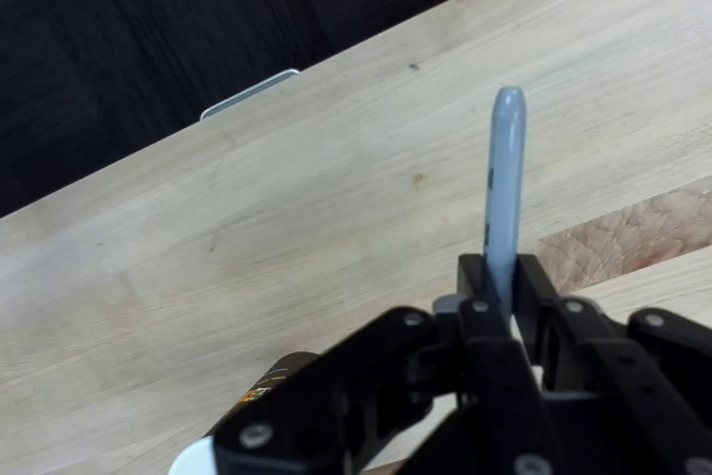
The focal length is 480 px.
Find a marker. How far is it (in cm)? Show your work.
Pixel: (505, 191)
Opposite edges: (486, 200), (520, 202)
Size in pixels = √((520 - 486)² + (202 - 200)²) = 34 px
Real size ≈ 1.1 cm
Distance = focal length × real size / size in pixels = 480 × 1.1 / 34 = 15.5 cm
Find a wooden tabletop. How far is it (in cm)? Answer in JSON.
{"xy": [317, 198], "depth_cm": 31.3}
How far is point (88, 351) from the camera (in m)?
0.363
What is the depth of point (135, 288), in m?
0.344
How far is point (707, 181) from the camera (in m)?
0.288
